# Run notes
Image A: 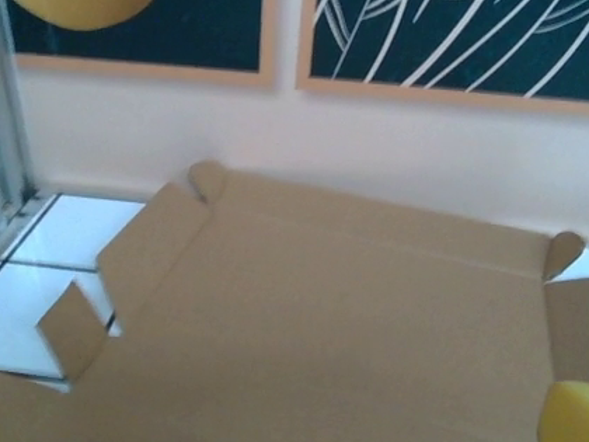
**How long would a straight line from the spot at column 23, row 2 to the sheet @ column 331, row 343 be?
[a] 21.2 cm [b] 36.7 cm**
b

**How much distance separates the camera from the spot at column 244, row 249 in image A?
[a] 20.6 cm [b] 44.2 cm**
b

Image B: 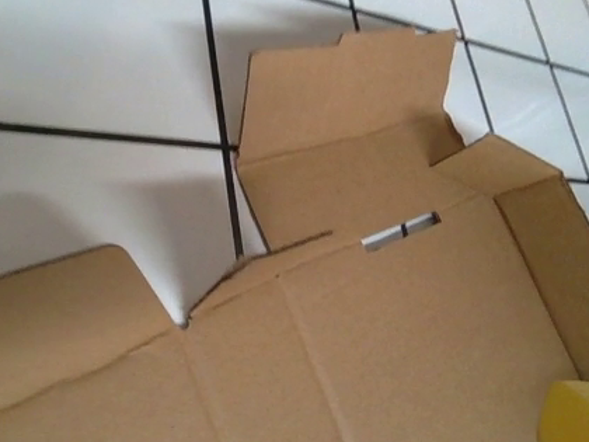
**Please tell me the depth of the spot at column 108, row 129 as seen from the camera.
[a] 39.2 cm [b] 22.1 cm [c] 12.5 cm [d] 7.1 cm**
b

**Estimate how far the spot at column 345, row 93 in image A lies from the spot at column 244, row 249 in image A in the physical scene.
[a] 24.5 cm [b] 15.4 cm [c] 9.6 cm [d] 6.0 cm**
b

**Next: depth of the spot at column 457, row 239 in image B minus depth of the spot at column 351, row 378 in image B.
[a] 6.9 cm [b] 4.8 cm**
a

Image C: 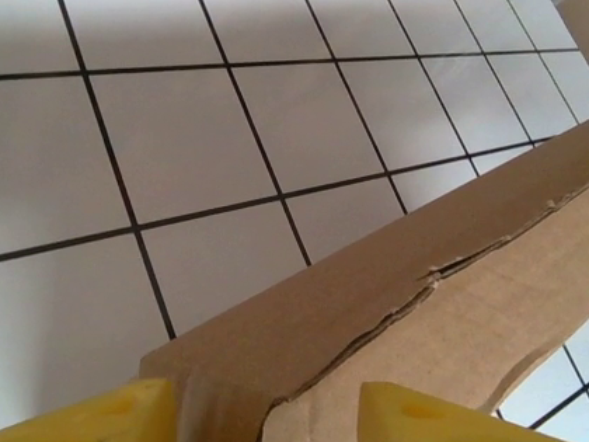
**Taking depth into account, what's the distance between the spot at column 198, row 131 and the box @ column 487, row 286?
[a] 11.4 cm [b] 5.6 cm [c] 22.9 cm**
c

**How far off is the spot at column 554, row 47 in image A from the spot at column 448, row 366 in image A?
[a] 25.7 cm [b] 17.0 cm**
a

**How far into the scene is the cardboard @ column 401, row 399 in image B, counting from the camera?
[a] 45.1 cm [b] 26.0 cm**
b

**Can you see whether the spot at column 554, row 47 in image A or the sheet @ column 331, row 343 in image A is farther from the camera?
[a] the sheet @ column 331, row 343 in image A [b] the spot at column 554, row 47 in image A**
b

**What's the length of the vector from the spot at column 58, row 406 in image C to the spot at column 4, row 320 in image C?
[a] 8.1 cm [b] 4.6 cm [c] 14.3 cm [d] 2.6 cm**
b

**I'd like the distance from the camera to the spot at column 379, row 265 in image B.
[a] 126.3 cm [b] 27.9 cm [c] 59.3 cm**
b

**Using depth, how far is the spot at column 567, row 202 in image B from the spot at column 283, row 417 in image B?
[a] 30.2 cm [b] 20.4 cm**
b

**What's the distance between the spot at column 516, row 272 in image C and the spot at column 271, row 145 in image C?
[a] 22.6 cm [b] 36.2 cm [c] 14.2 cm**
a

